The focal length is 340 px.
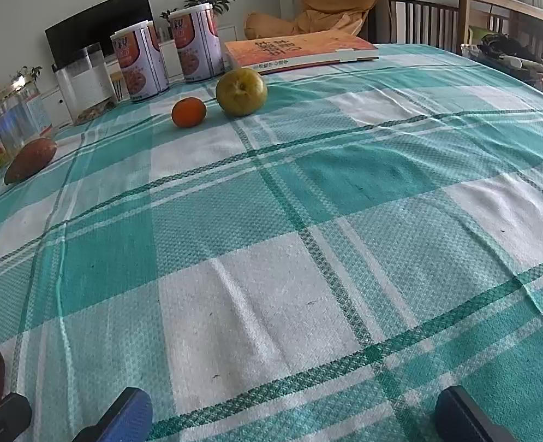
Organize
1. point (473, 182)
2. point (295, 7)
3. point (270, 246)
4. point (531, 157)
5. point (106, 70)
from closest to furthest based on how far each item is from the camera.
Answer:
point (270, 246) → point (473, 182) → point (531, 157) → point (106, 70) → point (295, 7)

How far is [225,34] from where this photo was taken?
96.79 inches

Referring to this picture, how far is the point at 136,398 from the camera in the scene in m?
0.09

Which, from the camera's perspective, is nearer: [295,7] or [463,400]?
[463,400]

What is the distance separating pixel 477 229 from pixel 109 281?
203 millimetres

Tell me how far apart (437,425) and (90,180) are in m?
0.31

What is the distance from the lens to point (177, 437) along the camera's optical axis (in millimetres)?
99

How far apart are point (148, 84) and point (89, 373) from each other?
1.418 ft

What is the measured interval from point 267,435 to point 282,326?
4.6 cm

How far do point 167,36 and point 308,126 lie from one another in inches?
107.89

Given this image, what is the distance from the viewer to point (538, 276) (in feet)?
0.42

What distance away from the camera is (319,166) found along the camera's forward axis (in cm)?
22.2

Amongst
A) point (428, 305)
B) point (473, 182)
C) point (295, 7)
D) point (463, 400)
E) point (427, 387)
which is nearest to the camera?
point (463, 400)

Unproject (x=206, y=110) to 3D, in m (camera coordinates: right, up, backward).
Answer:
(-0.065, 0.114, -0.325)

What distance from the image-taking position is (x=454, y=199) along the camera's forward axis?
0.591ft

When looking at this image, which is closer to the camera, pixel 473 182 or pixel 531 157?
pixel 473 182

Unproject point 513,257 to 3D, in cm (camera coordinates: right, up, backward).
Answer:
(12.3, -1.2, -13.9)

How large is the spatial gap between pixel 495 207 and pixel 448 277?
0.07 meters

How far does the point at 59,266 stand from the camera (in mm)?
190

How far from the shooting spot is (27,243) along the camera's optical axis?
22.5 cm

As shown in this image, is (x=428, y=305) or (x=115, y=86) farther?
(x=115, y=86)

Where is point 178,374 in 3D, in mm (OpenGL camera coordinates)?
(-38, -59, -120)

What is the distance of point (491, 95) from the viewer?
32.6 centimetres
